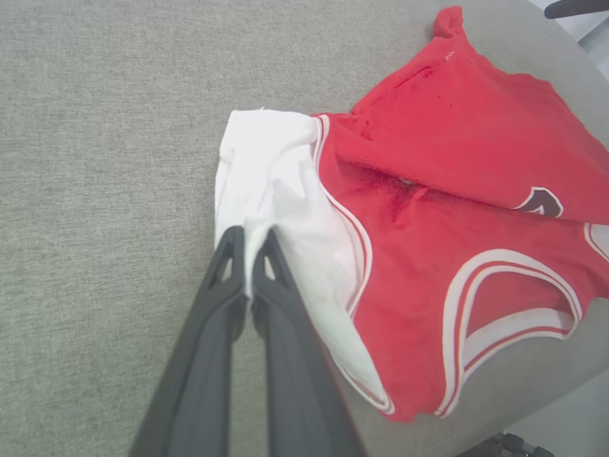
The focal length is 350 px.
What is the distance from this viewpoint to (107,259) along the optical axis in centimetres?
15.7

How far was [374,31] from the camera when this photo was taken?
0.31 meters

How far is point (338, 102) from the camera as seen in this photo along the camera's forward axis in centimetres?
25.3

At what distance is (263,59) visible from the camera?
0.791ft

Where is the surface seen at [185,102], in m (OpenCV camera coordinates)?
(-0.073, -0.078, 0.201)

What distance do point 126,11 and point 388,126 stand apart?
0.20 m

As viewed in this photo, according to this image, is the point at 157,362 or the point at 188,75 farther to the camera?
the point at 188,75

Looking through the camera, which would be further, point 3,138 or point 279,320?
point 3,138

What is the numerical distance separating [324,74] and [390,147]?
0.254ft

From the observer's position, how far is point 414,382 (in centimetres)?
20.1

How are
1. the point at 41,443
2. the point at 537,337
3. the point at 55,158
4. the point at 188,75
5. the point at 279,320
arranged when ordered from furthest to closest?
the point at 537,337 → the point at 188,75 → the point at 55,158 → the point at 41,443 → the point at 279,320

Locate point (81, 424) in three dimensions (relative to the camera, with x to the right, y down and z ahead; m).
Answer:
(-0.094, 0.084, 0.137)

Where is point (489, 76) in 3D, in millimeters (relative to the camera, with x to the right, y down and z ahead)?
(177, -146, 342)

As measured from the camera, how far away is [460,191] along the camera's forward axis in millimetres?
251

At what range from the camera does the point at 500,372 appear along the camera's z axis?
0.25m

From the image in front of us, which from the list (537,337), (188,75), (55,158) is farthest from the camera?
(537,337)

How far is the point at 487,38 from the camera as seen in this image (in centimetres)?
39.6

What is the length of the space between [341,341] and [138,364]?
93 millimetres

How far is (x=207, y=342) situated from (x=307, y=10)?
12.06 inches

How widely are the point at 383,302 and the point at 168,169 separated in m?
0.14

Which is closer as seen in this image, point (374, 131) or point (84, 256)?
point (84, 256)

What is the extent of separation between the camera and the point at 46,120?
0.16 metres

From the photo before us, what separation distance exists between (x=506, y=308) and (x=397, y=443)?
0.12m
